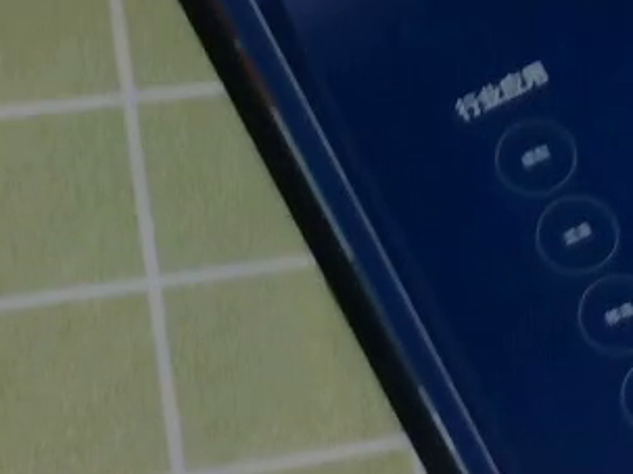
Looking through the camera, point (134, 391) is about 31.1 centimetres away.
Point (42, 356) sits 30.9 centimetres from the camera.
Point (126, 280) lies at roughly 31.3 centimetres from the camera.
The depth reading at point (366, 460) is 31.9 centimetres.
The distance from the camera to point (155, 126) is 31.6 centimetres.
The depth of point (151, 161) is 31.6 centimetres.
